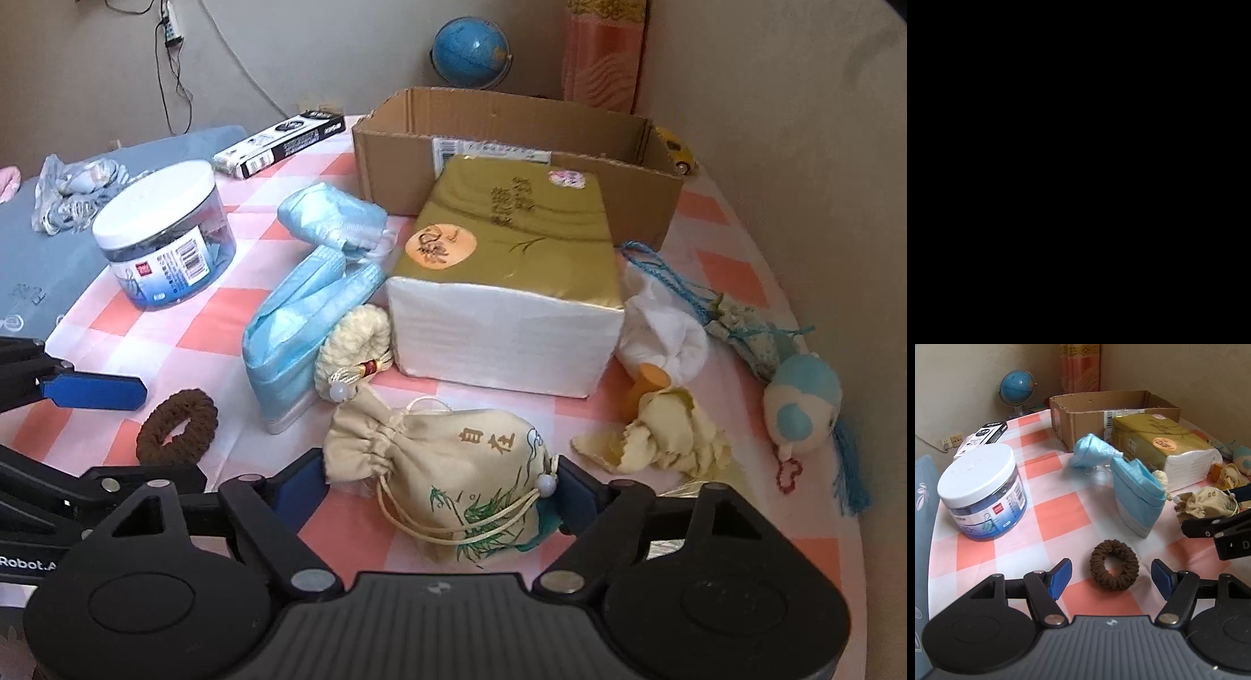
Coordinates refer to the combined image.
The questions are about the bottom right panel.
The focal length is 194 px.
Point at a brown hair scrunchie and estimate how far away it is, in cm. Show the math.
Pixel: (1129, 565)
Edge pixels: (1089, 566), (1138, 564)
Size in the image = sqrt((1138 - 1089)^2 + (566 - 564)^2) = 49 px
Actual size ≈ 4.2 cm
Depth = focal length * actual size / size in the image = 194 * 4.2 / 49 = 16.6 cm
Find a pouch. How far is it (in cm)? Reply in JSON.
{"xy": [1205, 503], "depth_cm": 19.3}
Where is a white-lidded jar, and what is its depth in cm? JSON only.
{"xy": [981, 487], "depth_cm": 14.4}
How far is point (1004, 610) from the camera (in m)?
0.06
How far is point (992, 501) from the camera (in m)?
0.16
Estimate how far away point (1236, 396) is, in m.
0.29
